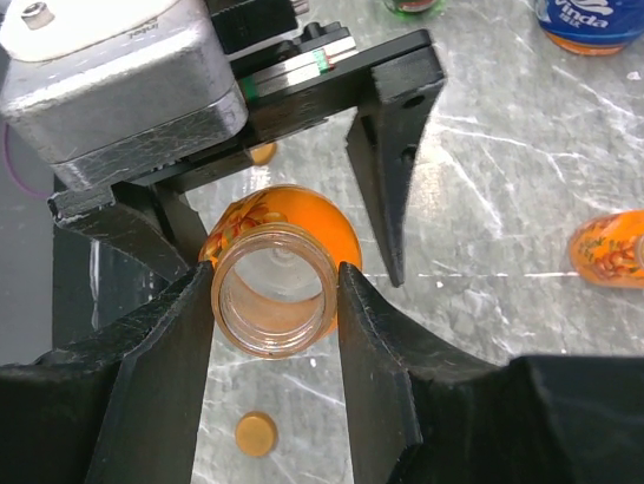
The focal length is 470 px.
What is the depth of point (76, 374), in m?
0.06
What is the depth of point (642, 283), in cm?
34.2
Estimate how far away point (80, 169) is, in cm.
10.4
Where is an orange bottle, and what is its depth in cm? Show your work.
Location: (615, 249)
Endpoints: (615, 215), (615, 286)
Size in the image = 286 - 215 = 71 px
Real size ≈ 5.6 cm
Distance = focal length · real size / size in the image = 470 · 5.6 / 71 = 37.1 cm
